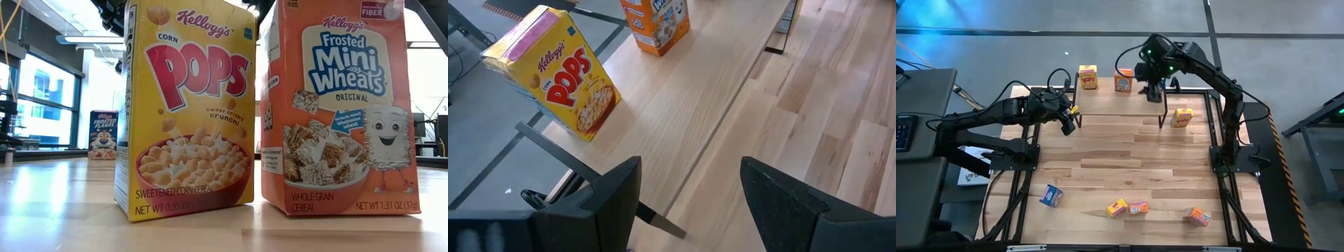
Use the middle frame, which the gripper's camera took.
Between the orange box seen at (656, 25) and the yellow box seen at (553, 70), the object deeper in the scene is the orange box.
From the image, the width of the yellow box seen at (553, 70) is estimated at 75 mm.
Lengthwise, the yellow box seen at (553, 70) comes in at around 127 mm.
